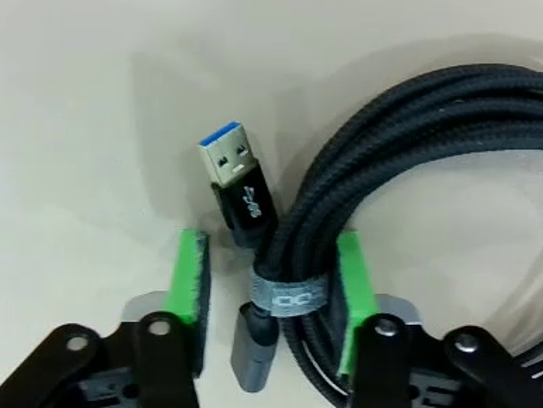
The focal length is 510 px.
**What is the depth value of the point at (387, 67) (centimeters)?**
13 centimeters.

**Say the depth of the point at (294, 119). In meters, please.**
Roughly 0.13 meters.

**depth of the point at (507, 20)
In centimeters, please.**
That's 12 centimeters.

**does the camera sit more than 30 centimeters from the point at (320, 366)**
no

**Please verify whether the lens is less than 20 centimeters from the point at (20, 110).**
yes

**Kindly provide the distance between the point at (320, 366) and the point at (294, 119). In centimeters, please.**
That's roughly 8 centimeters.

